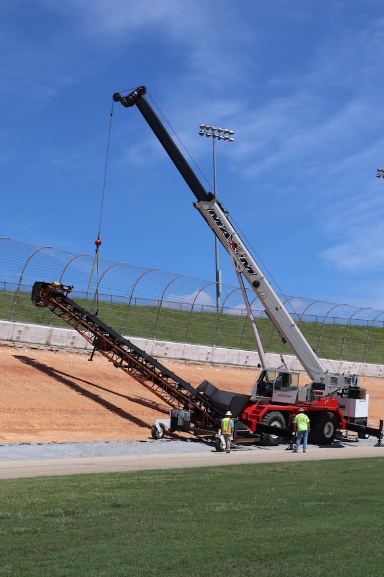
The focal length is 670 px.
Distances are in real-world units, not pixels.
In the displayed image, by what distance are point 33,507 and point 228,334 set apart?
1191 inches

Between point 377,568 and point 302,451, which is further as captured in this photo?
point 302,451

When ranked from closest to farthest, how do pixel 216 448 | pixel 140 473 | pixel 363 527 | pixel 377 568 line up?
pixel 377 568 → pixel 363 527 → pixel 140 473 → pixel 216 448

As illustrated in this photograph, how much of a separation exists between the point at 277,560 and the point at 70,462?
1097cm

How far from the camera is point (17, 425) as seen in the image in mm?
21820

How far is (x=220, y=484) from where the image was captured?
12.8m

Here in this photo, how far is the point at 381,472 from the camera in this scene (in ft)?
48.8

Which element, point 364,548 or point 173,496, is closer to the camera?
point 364,548

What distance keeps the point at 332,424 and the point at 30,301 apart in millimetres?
15412

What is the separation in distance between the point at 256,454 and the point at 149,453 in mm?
3385

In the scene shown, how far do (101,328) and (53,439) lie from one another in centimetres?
581

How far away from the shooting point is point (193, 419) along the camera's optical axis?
25.0 meters

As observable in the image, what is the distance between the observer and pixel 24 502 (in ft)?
33.6

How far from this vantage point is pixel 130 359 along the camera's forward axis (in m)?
25.7

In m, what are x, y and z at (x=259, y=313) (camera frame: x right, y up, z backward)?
(4.03, -1.51, -40.38)

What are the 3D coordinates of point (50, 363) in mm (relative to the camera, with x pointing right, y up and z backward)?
(-6024, -3171, -28752)

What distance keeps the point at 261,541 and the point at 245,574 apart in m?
1.28

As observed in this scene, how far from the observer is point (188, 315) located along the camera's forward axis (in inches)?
1480

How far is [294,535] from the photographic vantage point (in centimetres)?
828

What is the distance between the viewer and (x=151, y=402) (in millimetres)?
27667

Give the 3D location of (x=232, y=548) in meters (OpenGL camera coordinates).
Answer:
(0.45, -2.93, -7.58)

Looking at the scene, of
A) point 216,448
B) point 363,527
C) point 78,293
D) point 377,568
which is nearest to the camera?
point 377,568
